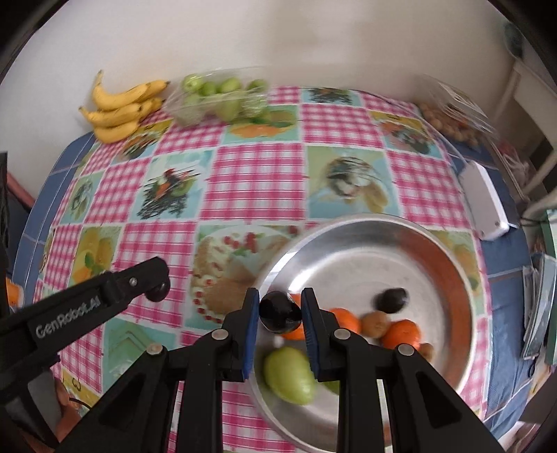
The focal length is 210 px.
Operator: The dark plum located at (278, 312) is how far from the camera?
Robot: 12.0 centimeters.
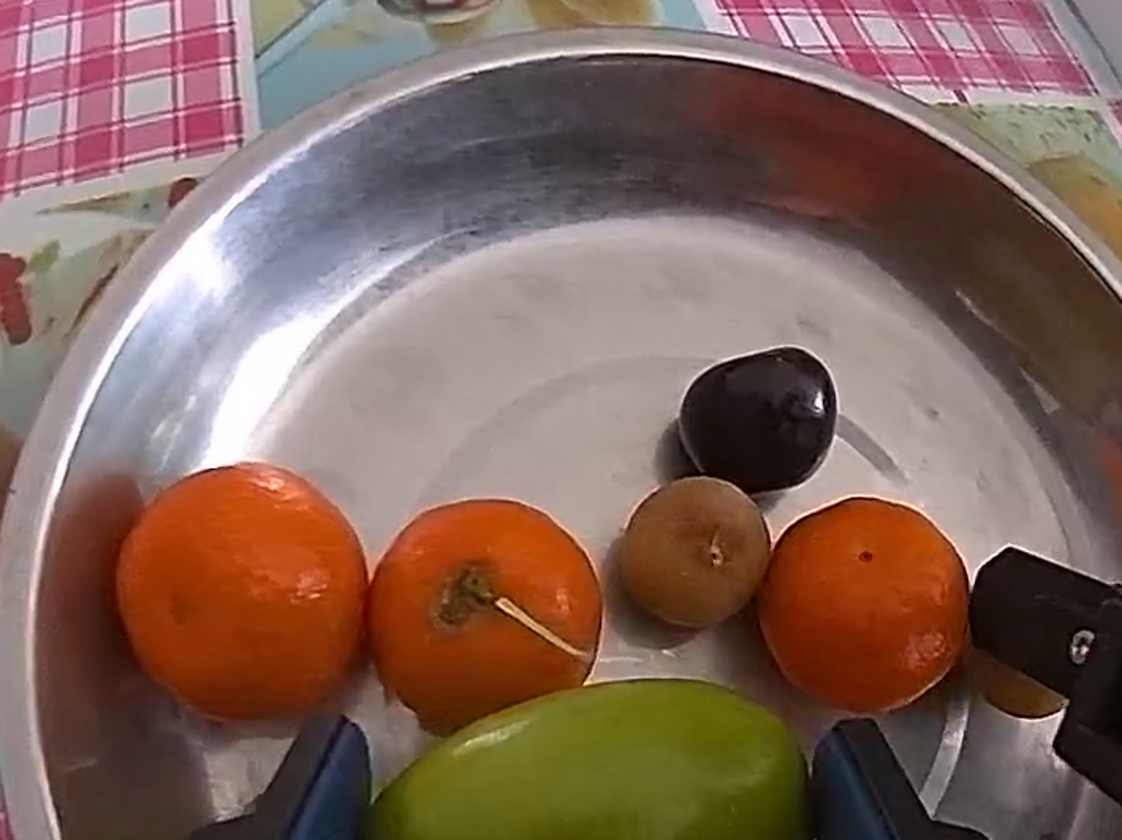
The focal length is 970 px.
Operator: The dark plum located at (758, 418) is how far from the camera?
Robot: 16.9 centimeters.
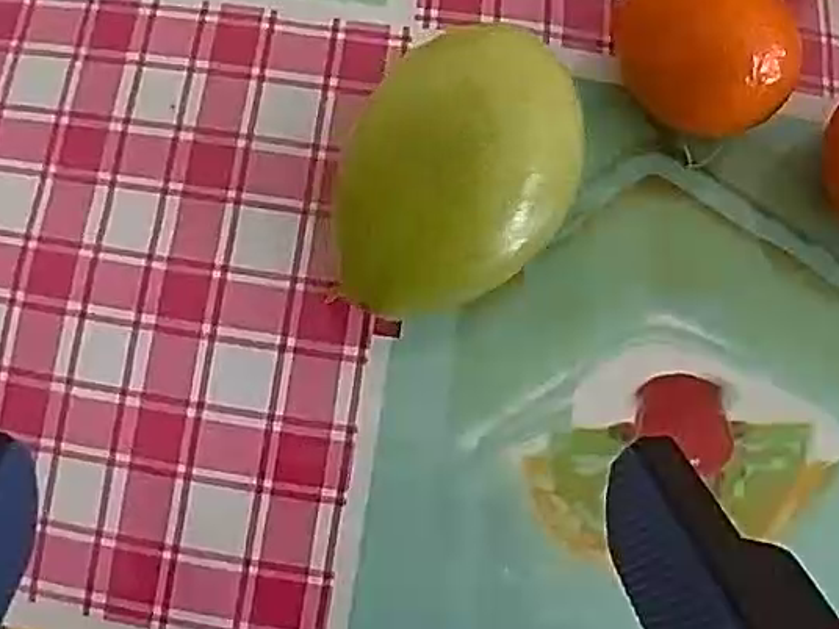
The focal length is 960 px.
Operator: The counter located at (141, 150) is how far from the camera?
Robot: 18.9 centimeters.
